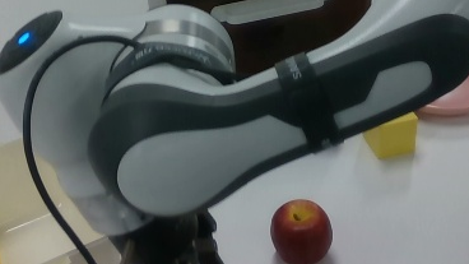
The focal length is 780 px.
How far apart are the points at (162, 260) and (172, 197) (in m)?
0.184
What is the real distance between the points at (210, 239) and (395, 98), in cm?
33.0
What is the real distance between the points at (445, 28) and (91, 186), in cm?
29.3
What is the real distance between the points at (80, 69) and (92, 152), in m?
0.079
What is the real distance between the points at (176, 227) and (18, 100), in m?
0.180
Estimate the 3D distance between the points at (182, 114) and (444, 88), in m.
0.165
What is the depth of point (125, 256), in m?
0.660
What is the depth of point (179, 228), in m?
0.652
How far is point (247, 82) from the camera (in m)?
0.488
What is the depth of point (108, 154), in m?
0.489
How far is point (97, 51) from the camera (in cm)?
56.7
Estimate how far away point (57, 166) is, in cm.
60.3
